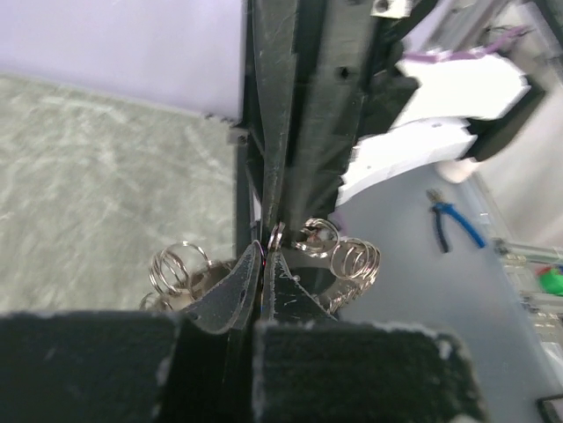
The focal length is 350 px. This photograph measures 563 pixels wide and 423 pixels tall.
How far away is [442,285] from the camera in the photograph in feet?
1.913

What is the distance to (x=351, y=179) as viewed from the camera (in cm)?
40.8

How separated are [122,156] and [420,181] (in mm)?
591

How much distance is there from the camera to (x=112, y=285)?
1.328 ft

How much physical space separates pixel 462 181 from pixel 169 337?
87.9cm

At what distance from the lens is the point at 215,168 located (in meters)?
0.569

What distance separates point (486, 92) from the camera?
36.3cm

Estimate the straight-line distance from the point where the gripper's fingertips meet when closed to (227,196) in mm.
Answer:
405

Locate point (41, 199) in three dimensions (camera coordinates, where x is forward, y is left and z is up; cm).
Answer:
(43.6, 30.5, 1.8)

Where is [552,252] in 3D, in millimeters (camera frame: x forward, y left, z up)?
(721, -577, -82)

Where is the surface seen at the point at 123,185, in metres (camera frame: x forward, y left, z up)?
(0.490, 0.224, 0.040)

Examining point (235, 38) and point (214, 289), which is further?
point (235, 38)

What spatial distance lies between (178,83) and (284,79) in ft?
1.790

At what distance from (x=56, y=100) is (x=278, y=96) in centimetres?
54.0

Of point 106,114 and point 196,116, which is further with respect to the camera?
point 196,116

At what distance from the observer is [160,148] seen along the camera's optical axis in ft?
1.816

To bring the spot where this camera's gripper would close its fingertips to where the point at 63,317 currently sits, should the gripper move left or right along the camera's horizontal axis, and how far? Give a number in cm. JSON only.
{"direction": "left", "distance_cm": 1.6}

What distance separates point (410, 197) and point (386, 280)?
0.737ft

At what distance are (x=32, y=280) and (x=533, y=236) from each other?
183.4 centimetres

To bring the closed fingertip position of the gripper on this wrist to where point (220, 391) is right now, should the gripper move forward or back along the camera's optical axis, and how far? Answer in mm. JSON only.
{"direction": "back", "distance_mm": 92}

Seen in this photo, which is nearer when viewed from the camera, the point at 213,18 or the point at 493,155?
the point at 493,155

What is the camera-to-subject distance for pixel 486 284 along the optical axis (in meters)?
0.626

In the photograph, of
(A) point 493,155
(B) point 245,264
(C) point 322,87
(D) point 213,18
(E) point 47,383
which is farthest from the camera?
(D) point 213,18

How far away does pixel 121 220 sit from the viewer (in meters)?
0.458

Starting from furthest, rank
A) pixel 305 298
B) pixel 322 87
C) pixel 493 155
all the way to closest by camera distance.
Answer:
1. pixel 493 155
2. pixel 322 87
3. pixel 305 298

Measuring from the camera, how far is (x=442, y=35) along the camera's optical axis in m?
0.629

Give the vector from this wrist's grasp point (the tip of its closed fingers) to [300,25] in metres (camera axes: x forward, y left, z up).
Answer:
(0.002, -0.015, 0.101)
